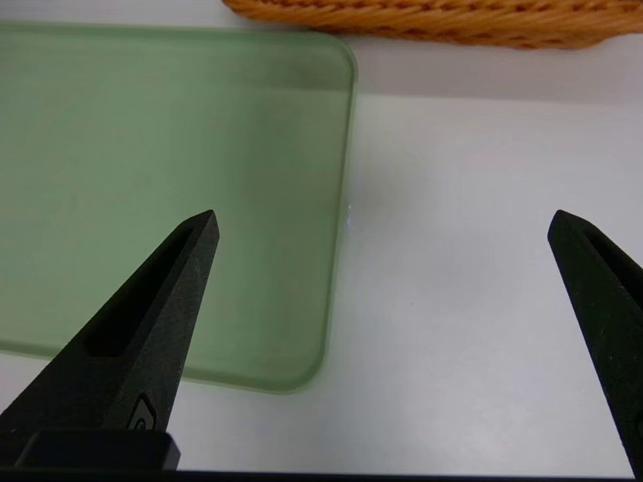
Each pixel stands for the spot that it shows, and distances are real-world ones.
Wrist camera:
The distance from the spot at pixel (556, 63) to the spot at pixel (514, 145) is 69 millimeters.
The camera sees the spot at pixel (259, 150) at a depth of 338 millimeters.
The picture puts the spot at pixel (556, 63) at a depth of 310 millimeters.
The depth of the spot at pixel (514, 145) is 309 millimeters.
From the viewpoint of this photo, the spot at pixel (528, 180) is 305 millimeters away.
